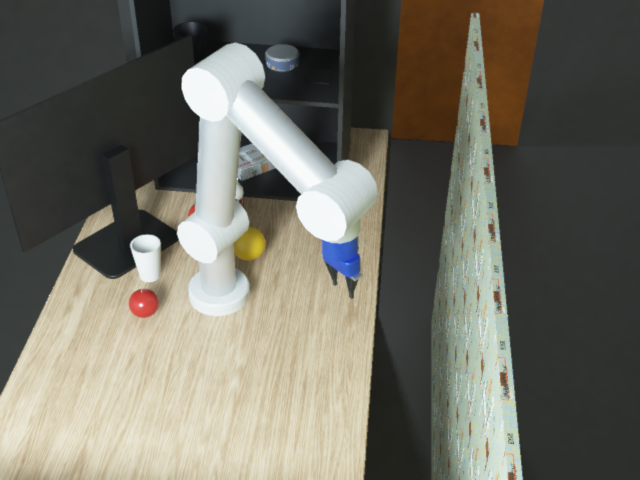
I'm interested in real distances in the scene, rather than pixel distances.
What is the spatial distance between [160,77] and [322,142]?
623mm

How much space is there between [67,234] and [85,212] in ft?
4.815

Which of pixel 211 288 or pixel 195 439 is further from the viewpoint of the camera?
pixel 211 288

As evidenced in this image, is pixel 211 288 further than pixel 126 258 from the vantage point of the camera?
No

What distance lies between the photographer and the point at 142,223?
7.140 feet

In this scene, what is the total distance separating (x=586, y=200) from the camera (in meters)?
3.567

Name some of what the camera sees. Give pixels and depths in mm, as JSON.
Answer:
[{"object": "cup", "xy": [147, 257], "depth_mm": 1968}, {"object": "can", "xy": [282, 57], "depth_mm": 2165}]

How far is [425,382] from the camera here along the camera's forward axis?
281.5 centimetres

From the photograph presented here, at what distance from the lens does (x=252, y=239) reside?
2042 millimetres

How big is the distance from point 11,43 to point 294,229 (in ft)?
9.886

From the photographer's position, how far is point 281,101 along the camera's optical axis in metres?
2.081

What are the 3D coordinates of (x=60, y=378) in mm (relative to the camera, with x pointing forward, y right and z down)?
(1801, -536, 286)

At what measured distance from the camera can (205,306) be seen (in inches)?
75.81

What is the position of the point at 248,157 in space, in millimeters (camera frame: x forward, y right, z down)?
(2339, -192, -221)

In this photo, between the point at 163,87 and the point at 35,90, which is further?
the point at 35,90

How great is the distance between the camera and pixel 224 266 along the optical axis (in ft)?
6.200

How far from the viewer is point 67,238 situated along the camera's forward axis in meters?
3.352

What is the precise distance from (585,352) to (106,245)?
1664 mm
